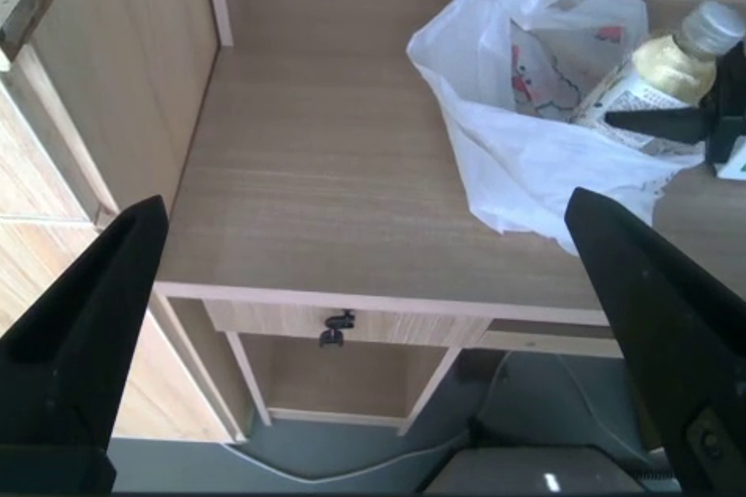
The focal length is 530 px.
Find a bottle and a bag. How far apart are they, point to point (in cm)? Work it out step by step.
Bottle: at (663, 79), depth ≈ 39.2 cm
Bag: at (538, 32), depth ≈ 61.3 cm
Gap in the image plane ≈ 12.0 cm
Depth gap = 61.3 - 39.2 = 22.1 cm
Total distance = sqrt(gap in the image plane^2 + depth gap^2) = sqrt(12.0^2 + 22.1^2) = 25.1 cm
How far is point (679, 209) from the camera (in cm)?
51.3
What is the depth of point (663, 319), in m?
0.093
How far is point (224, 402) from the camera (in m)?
0.808
